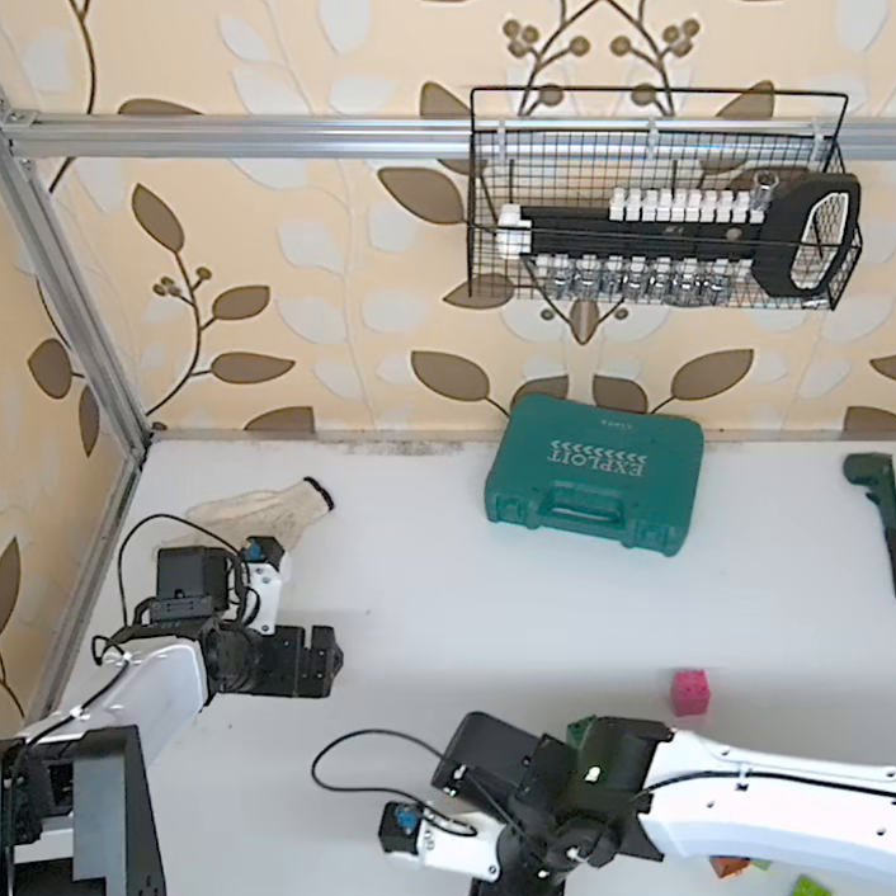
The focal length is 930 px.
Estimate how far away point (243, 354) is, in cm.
116.4
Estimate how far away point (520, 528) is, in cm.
113.2
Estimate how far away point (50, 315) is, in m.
1.074
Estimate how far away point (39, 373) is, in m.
1.044
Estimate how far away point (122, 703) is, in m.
0.551
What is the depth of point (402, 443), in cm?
122.7
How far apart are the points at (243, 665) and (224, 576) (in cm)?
7.8
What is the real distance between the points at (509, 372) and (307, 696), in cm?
51.1
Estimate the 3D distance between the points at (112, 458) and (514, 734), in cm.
86.3
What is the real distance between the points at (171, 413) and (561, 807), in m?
0.890
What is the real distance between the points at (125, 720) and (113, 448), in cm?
81.1
